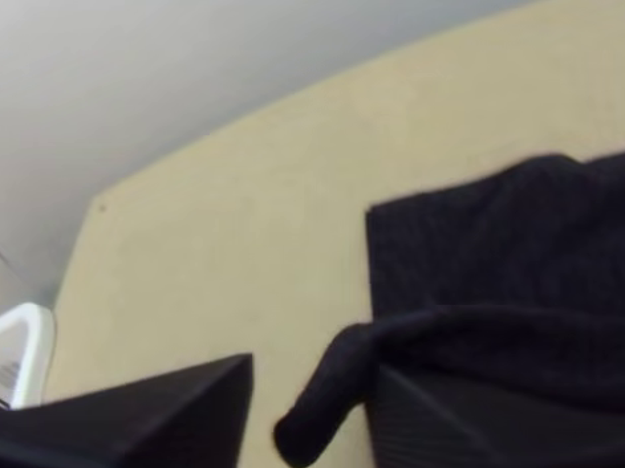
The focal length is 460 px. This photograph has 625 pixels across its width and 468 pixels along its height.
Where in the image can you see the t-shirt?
[522, 344]

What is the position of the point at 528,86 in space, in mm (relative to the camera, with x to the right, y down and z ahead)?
(126, -87, 237)

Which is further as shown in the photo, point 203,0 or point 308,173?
point 203,0

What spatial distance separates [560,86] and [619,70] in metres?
0.042

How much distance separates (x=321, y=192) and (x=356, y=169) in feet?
0.078

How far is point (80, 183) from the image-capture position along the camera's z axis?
0.551 metres

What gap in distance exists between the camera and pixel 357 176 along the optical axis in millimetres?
251

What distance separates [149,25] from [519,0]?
1.267ft

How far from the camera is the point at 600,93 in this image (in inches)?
8.20

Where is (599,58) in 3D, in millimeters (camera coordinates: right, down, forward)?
(175, -108, 225)

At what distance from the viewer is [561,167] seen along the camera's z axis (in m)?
0.179

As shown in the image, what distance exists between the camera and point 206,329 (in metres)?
0.228

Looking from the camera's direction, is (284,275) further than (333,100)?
No

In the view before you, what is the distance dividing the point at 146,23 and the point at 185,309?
32.3 centimetres

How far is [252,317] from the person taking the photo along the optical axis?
0.220m

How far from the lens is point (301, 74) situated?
465mm

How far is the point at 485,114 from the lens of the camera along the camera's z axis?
0.782ft

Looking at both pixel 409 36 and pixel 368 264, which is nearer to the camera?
pixel 368 264
